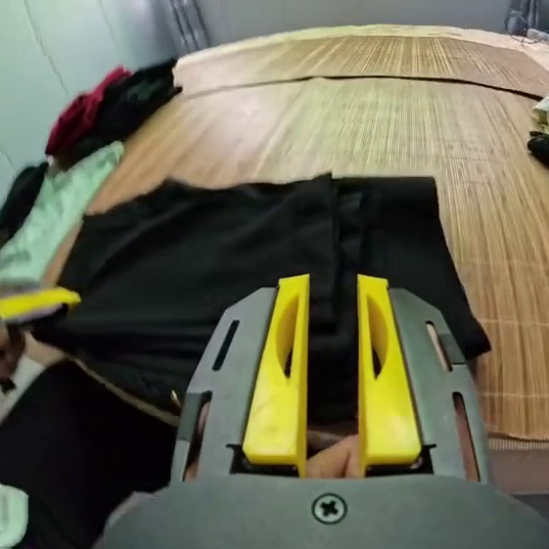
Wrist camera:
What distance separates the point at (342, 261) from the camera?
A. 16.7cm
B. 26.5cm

B

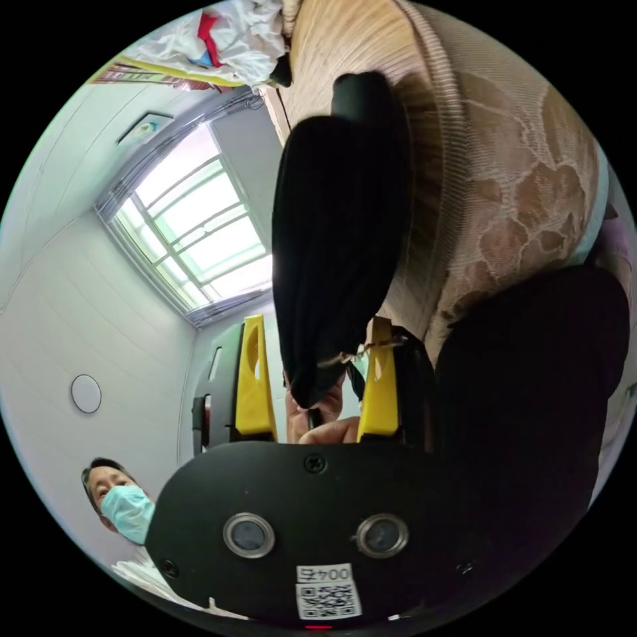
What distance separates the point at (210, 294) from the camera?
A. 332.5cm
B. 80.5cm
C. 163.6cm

A

